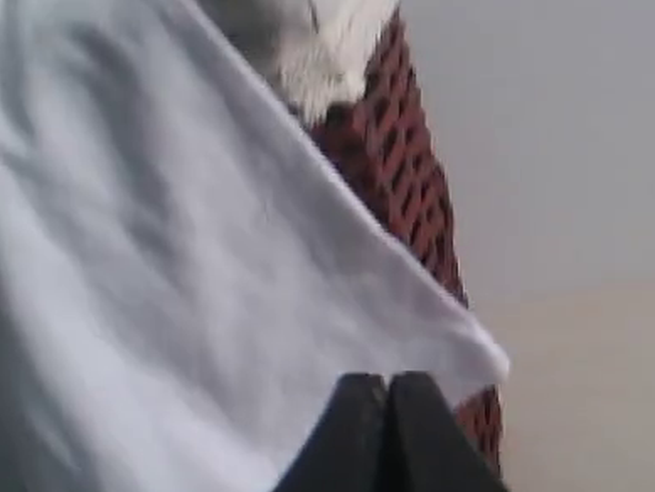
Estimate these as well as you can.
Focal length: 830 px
| the draped T-shirt at (101, 238) lateral displacement from the gripper axis | left 73 mm |
| the draped T-shirt at (101, 238) along-axis offset from the fingertips | 104 mm |
